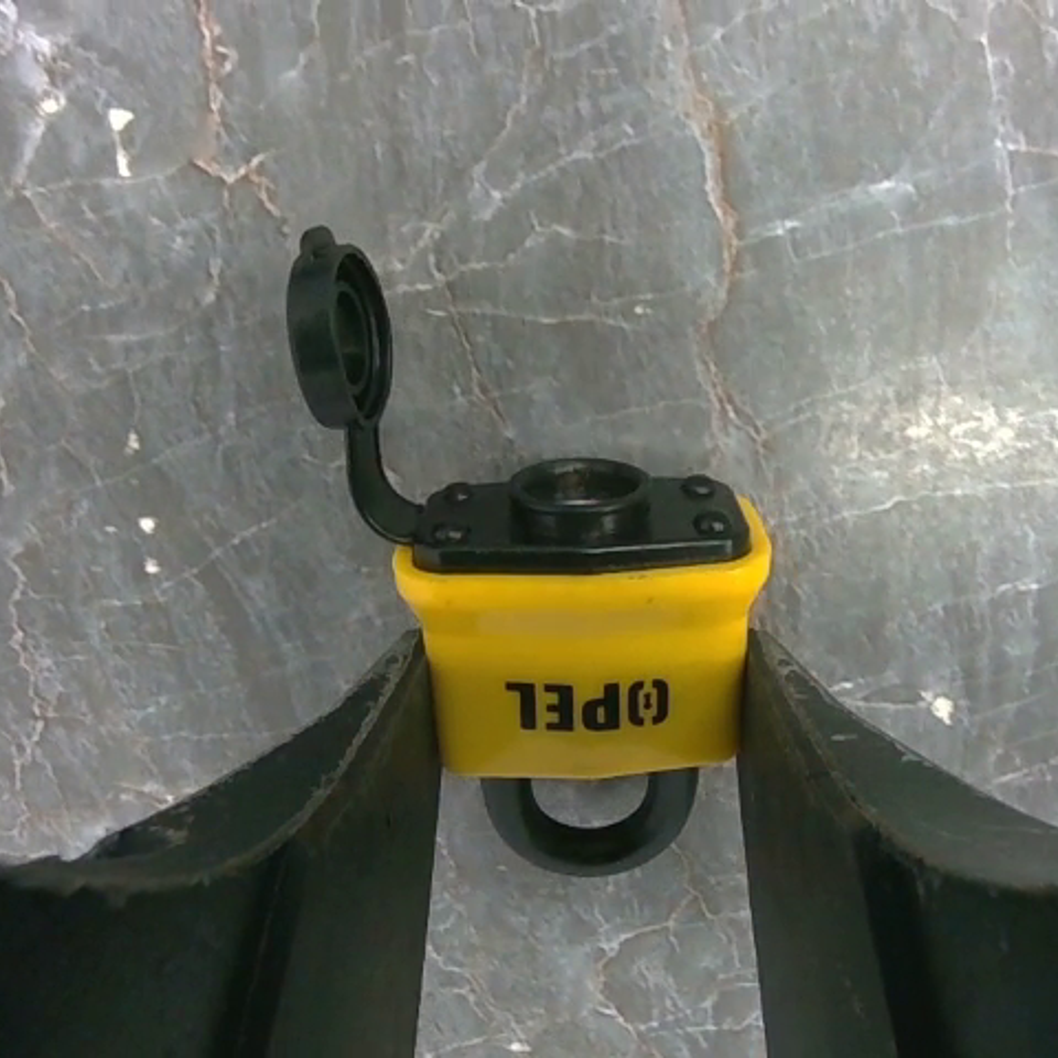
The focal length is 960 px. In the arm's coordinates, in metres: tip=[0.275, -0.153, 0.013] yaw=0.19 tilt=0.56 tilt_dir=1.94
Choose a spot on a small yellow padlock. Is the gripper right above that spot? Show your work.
Small yellow padlock: at (583, 640)
Going straight down, the gripper lands at: (593, 651)
Offset right in the picture ≈ 0.002 m
Offset up in the picture ≈ 0.012 m
Picture right, in the arm's axes = (cos(yaw), sin(yaw)) = (cos(0.19), sin(0.19)) = (0.982, 0.189)
Picture up, in the arm's axes = (-sin(yaw), cos(yaw)) = (-0.189, 0.982)
Move = offset right · picture right + offset up · picture up = 0.002 · (0.982, 0.189) + 0.012 · (-0.189, 0.982) = (0.000, 0.012) m
Target = tip + move = (0.275, -0.153) + (0.000, 0.012) = (0.275, -0.141) m
Length of the move = √(0.000² + 0.012²) = 0.012 m
Lined up (within 0.02 m)? 0.012 < 0.02, so yes
